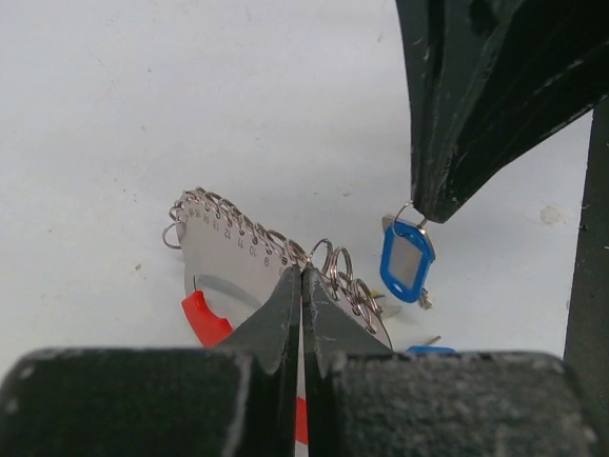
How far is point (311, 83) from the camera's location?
1.091 feet

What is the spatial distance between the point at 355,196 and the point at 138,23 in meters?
0.331

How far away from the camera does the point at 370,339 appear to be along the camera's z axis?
0.083m

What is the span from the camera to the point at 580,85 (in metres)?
0.119

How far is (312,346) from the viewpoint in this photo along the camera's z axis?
7.8 centimetres

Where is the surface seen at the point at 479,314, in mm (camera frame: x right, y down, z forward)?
(93, 45, 217)

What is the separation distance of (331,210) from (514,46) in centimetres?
16.7

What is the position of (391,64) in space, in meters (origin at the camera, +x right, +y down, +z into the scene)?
(0.070, -0.132, 0.328)

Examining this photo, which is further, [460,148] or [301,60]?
[301,60]

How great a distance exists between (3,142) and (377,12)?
35.8cm

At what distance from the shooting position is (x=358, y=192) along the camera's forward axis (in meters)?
0.270

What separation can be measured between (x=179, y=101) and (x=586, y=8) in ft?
1.022

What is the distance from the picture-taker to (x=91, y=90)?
0.386 m

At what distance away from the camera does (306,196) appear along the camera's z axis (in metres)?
0.276

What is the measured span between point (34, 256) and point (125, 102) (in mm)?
155

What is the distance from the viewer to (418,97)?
125mm

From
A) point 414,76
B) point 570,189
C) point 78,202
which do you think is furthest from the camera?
point 78,202

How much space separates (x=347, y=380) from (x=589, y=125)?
305 mm

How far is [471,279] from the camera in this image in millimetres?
227

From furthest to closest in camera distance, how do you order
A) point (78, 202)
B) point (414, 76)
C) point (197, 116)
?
point (197, 116) > point (78, 202) > point (414, 76)

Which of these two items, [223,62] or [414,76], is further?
[223,62]

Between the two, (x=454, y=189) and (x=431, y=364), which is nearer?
(x=431, y=364)

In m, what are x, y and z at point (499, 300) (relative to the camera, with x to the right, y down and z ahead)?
(0.104, 0.039, 0.218)
